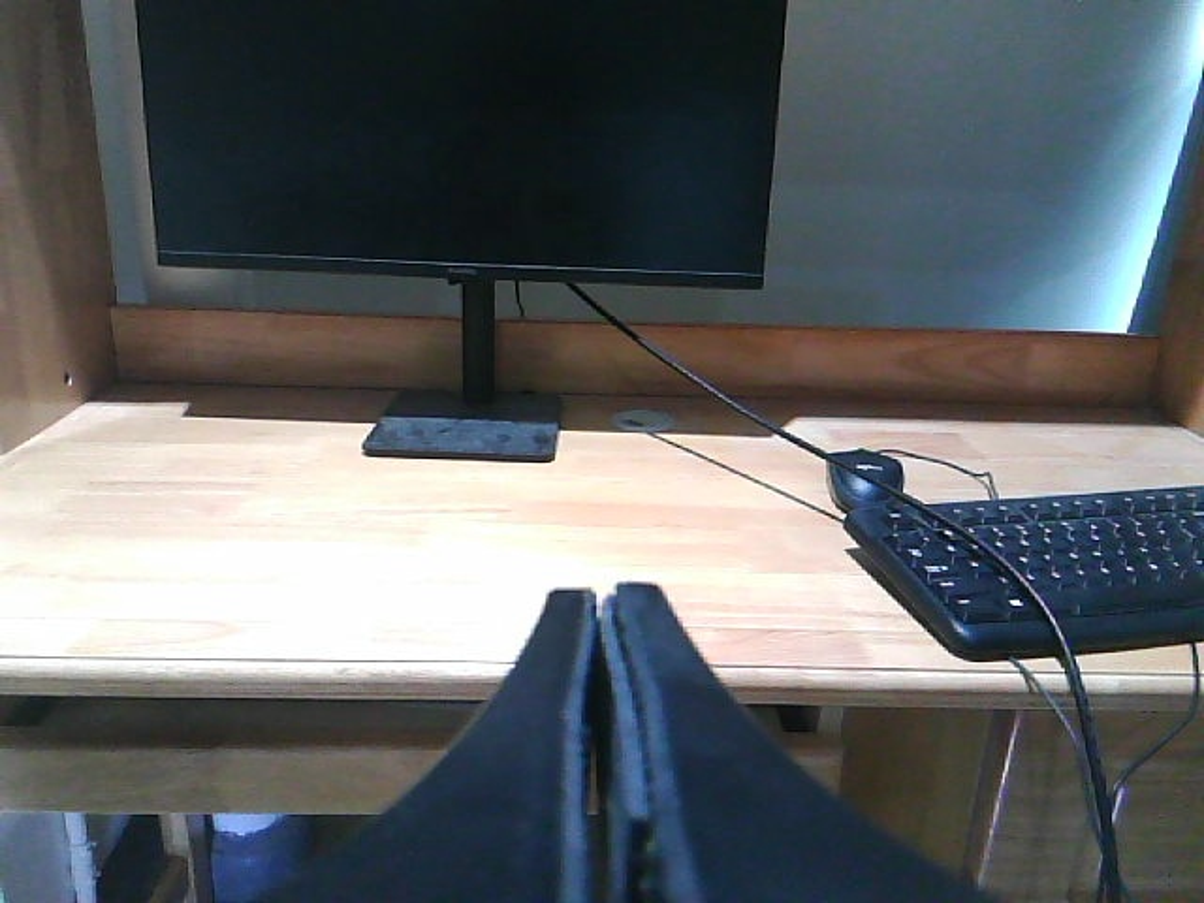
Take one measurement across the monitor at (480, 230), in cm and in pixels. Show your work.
Actual size ≈ 53.7 cm
Edge pixels: (155, 230), (766, 230)
Size in pixels = 766 - 155 = 611 px
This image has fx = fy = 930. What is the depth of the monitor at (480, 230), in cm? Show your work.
Distance from the camera = focal length * actual size / size in pixels = 930 * 53.7 / 611 = 81.7 cm
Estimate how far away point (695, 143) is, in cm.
79.3
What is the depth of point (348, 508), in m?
0.75
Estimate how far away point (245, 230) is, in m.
0.81
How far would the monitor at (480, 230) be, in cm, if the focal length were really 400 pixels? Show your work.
Distance from the camera = focal length * actual size / size in pixels = 400 * 53.7 / 611 = 35.2 cm
